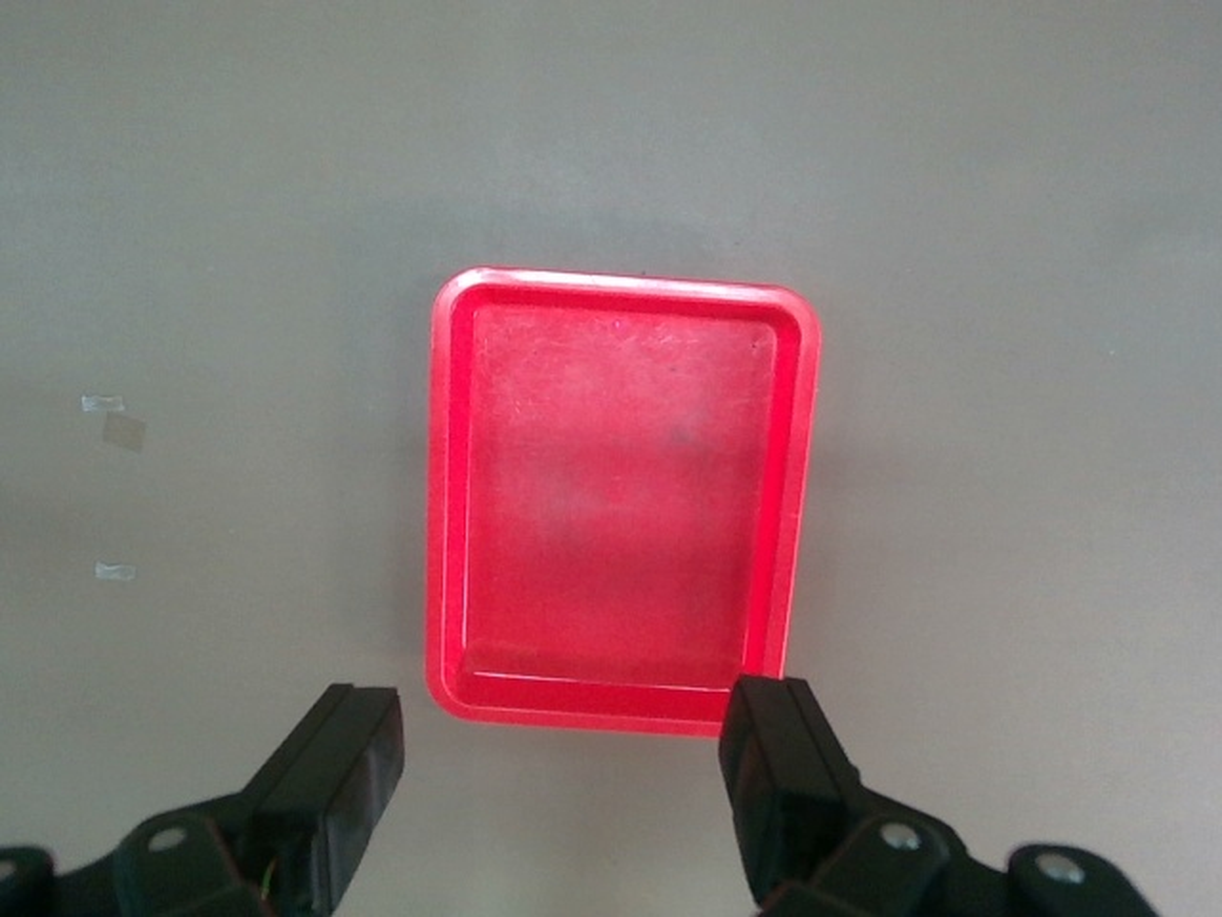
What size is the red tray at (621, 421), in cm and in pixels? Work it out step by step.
Physical size: about 33.1 cm
Edge pixels: (599, 729), (629, 277)
Apparent size = sqrt((629 - 599)^2 + (729 - 277)^2) = 453 px
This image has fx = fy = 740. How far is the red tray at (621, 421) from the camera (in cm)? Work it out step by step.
Depth = focal length * physical size / apparent size = 740 * 33.1 / 453 = 54.1 cm
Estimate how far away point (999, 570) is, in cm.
55.7
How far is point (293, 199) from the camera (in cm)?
51.7
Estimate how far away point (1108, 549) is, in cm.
55.2
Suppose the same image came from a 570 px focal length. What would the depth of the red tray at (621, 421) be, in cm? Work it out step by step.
Depth = focal length * physical size / apparent size = 570 * 33.1 / 453 = 41.6 cm
